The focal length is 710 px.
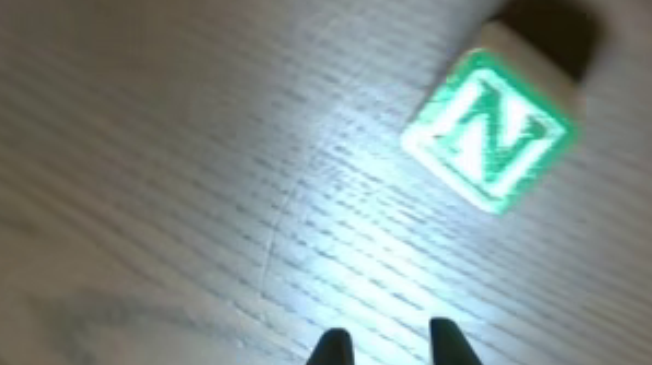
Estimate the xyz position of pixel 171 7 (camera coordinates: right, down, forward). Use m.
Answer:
(-0.043, -0.050, 0.200)

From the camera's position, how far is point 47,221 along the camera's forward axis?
0.247 metres

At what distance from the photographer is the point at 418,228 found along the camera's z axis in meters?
0.204

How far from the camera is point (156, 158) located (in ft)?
0.729

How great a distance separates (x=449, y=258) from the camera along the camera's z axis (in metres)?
0.205

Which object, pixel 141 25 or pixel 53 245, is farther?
pixel 53 245

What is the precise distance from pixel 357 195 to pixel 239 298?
0.057 m

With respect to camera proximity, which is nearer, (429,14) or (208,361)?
(429,14)

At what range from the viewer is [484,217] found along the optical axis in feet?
0.645

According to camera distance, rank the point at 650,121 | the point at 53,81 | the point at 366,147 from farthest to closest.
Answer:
the point at 53,81 > the point at 366,147 > the point at 650,121

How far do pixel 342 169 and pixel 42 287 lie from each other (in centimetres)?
12.5

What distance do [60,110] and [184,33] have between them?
0.053m

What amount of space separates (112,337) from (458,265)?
0.128 meters

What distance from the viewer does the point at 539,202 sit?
19.0 cm

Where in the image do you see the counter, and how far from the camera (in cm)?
(5,171), 24.3 cm

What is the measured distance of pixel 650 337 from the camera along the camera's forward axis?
195mm

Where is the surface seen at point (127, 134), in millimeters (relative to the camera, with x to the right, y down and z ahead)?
(-61, -15, 222)

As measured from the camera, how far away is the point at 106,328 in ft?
0.846
